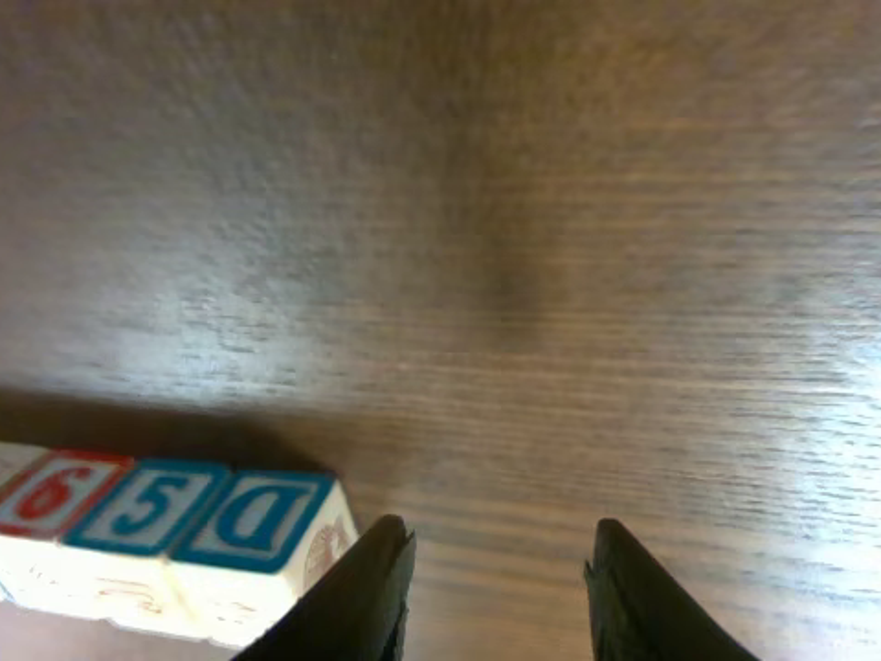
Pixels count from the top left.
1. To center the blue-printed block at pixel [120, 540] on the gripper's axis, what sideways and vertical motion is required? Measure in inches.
3.4 left / 1.1 down
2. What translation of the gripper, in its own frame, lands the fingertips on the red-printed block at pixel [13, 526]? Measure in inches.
4.6 left / 1.2 down / 1.4 forward
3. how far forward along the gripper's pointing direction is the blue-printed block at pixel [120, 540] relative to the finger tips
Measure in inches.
1.2
